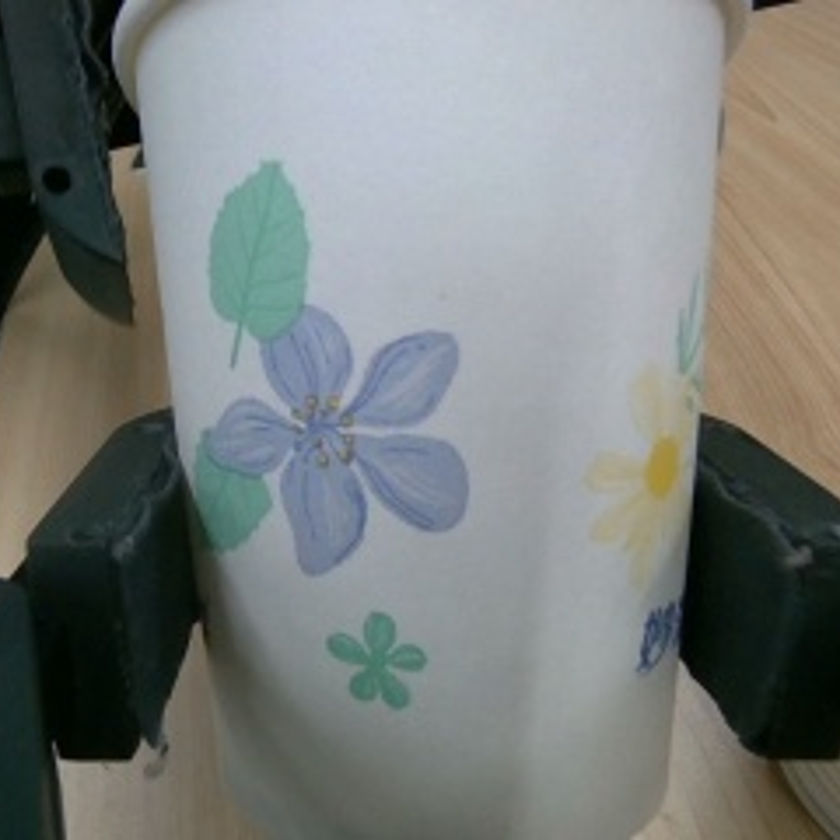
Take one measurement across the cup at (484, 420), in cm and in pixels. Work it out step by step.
Physical span ~ 5.0 cm
Opposite edges: (176, 420), (698, 420)
Span in pixels = 698 - 176 = 522 px
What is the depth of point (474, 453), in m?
0.063
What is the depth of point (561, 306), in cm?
6.1
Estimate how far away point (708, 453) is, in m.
0.081
